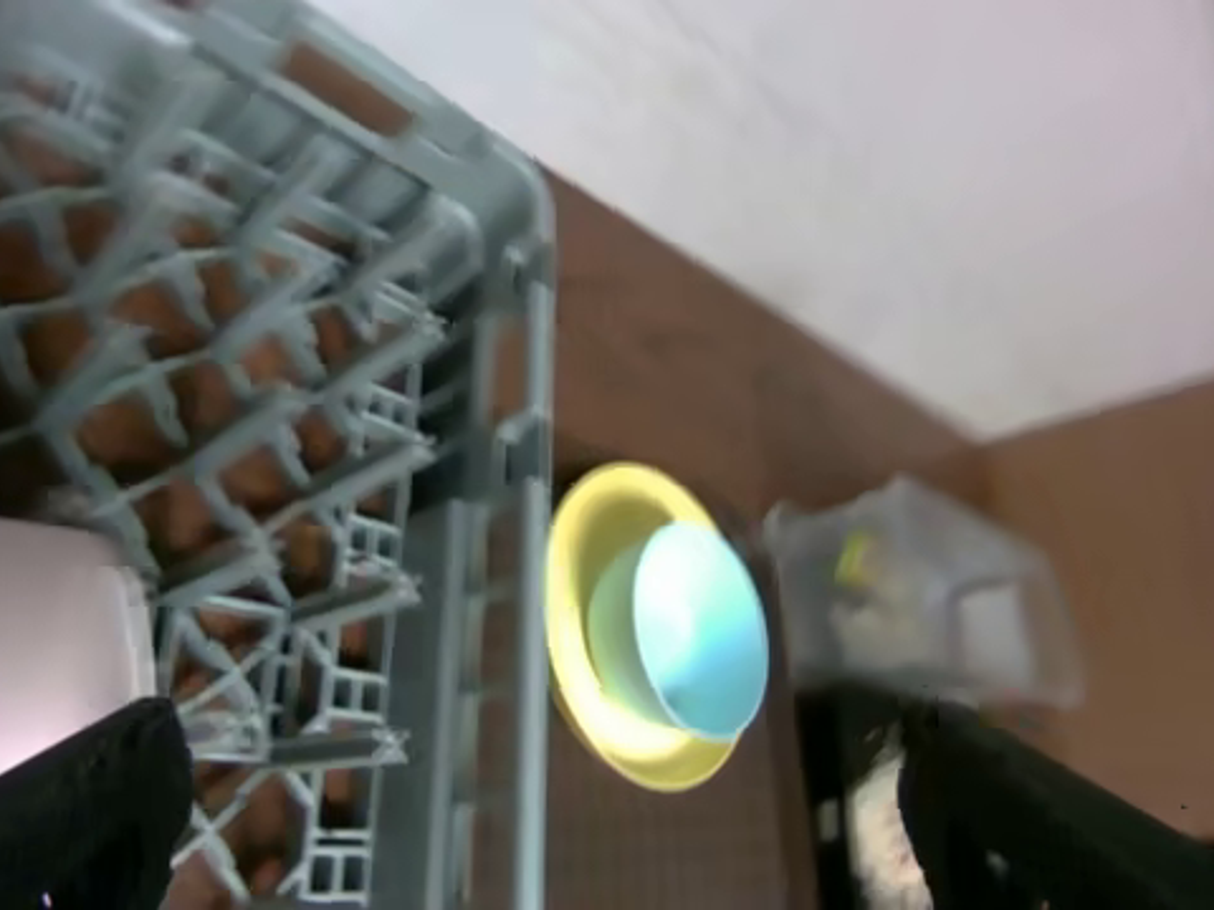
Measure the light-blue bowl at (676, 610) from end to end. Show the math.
True size ~ 12.0 cm
Opposite edges: (652, 720), (715, 530)
Apparent size = sqrt((715 - 652)**2 + (720 - 530)**2) = 200 px
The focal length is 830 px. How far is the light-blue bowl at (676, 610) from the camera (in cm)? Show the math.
Distance = focal length * true size / apparent size = 830 * 12.0 / 200 = 49.8 cm
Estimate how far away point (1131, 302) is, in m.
0.775
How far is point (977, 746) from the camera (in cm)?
8.2
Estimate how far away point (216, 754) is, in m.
0.296
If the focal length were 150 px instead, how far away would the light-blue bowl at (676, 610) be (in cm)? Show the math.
Distance = focal length * true size / apparent size = 150 * 12.0 / 200 = 9.0 cm
